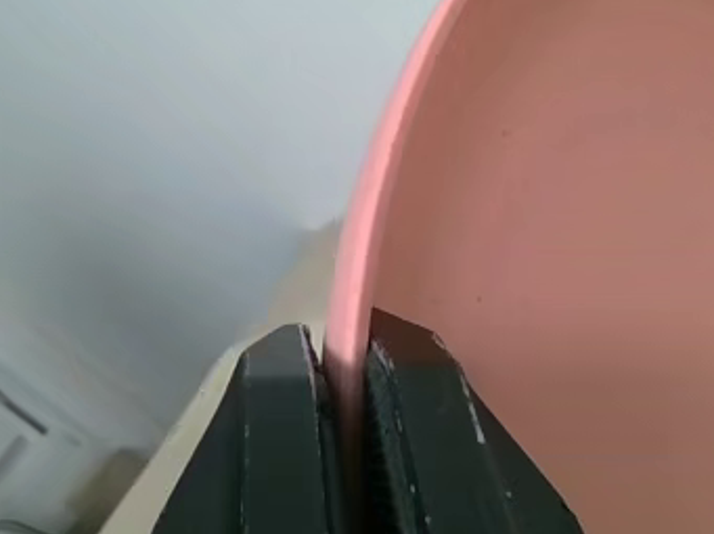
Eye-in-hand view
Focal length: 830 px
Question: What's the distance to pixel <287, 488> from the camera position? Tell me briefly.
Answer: Close to 6.6 cm.

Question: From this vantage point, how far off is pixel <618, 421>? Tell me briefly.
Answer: Around 14.0 cm.

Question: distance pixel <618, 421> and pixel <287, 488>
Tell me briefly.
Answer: Looks like 8.8 cm.

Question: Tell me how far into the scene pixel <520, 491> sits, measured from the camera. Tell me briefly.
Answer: I'd say 6.9 cm.

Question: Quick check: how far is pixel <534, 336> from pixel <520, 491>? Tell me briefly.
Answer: Approximately 6.3 cm.

